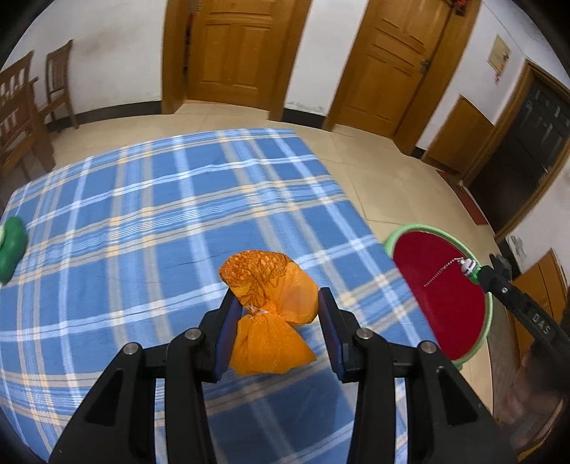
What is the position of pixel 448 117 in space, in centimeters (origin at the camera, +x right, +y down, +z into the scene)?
(161.0, -114.1, 142.5)

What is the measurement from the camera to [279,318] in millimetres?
105

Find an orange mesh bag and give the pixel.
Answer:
(272,303)

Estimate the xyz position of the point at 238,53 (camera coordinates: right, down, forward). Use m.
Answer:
(-0.354, -1.468, 1.278)

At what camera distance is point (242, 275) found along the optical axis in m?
0.108

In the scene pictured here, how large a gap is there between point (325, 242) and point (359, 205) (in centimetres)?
104.2

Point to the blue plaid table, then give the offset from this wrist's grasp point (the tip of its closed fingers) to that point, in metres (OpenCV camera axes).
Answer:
(142, 221), offset (-0.140, -0.049, 0.057)

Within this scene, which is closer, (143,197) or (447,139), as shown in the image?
(143,197)

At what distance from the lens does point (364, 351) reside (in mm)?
69

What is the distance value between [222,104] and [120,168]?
1.787 metres

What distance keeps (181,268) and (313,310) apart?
119mm

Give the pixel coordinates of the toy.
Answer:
(470,268)

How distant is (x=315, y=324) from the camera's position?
0.166 meters

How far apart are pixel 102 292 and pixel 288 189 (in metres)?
0.226

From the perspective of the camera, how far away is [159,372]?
0.201ft

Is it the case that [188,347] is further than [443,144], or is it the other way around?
[443,144]

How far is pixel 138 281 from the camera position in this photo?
154mm

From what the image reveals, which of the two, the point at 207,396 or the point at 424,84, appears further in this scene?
the point at 424,84

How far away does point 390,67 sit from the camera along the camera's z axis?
1.335 metres

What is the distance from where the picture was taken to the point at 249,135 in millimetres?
318

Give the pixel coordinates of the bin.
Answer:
(442,296)
